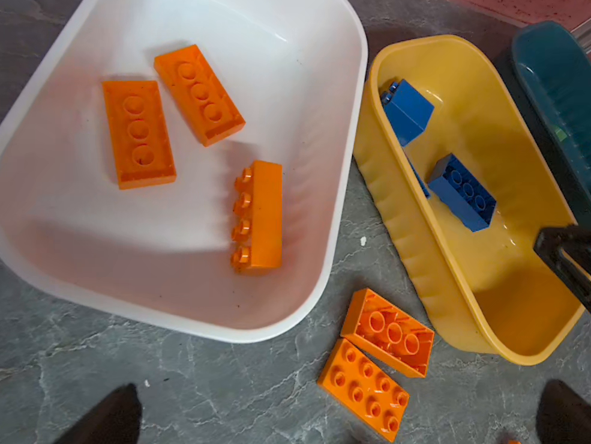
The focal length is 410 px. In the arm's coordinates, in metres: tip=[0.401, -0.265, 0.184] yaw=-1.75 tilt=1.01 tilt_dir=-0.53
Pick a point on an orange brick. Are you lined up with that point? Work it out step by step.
Orange brick: pixel (209, 110)
Where the gripper would land, going straight down: (184, 397)
Gap right in the image ≈ -0.013 m, after correcting for the viewing angle (in raw pixels, the point is right of the landing spot)
Gap up in the image ≈ 0.163 m
Image right, in the arm's axes = (cos(yaw), sin(yaw)) = (cos(-1.75), sin(-1.75)) = (-0.178, -0.984)
Image up, in the arm's axes = (-sin(yaw), cos(yaw)) = (0.984, -0.178)
Move = gap right * image right + gap up * image up = -0.013 * (-0.178, -0.984) + 0.163 * (0.984, -0.178) = (0.163, -0.016) m
Goal = tip + move = (0.401, -0.265) + (0.163, -0.016) = (0.564, -0.281) m
Distance to move = sqrt(0.163^2 + (-0.016)^2) = 0.164 m
Lined up (within 0.02 m)? 0.164 >= 0.02, so no
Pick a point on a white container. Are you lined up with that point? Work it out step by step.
White container: pixel (129, 253)
Where the gripper would land, going straight down: (184, 397)
Gap right in the image ≈ -0.043 m
Gap up in the image ≈ 0.069 m
Image right, in the arm's axes = (cos(yaw), sin(yaw)) = (cos(-1.75), sin(-1.75)) = (-0.178, -0.984)
Image up, in the arm's axes = (-sin(yaw), cos(yaw)) = (0.984, -0.178)
Move = gap right * image right + gap up * image up = -0.043 * (-0.178, -0.984) + 0.069 * (0.984, -0.178) = (0.076, 0.030) m
Goal = tip + move = (0.401, -0.265) + (0.076, 0.030) = (0.477, -0.235) m
Distance to move = sqrt(0.076^2 + 0.030^2) = 0.082 m
Lined up (within 0.02 m)? 0.082 >= 0.02, so no
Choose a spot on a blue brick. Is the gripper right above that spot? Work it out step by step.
Blue brick: pixel (453, 183)
Where the gripper would land, going straight down: (184, 397)
Gap right in the image ≈ 0.200 m
Gap up in the image ≈ 0.156 m
Image right, in the arm's axes = (cos(yaw), sin(yaw)) = (cos(-1.75), sin(-1.75)) = (-0.178, -0.984)
Image up, in the arm's axes = (-sin(yaw), cos(yaw)) = (0.984, -0.178)
Move = gap right * image right + gap up * image up = 0.200 * (-0.178, -0.984) + 0.156 * (0.984, -0.178) = (0.118, -0.225) m
Goal = tip + move = (0.401, -0.265) + (0.118, -0.225) = (0.519, -0.490) m
Distance to move = sqrt(0.118^2 + (-0.225)^2) = 0.254 m
Lined up (within 0.02 m)? 0.254 >= 0.02, so no
